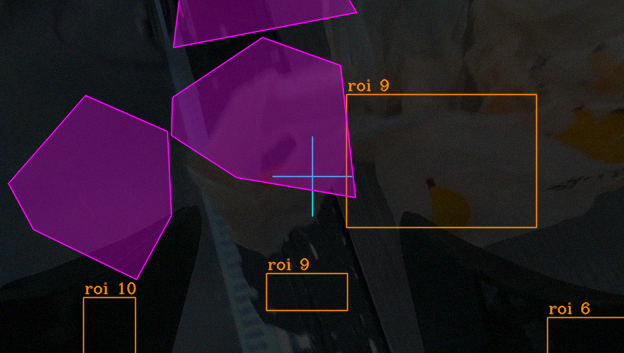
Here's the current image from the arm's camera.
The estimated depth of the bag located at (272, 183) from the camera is 16.5 cm.
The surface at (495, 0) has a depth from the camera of 23.0 cm.
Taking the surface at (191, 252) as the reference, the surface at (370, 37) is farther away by 9.8 cm.
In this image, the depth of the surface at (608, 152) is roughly 19.9 cm.
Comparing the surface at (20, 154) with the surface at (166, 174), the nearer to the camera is the surface at (166, 174).
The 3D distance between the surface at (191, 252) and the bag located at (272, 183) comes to 4.5 cm.
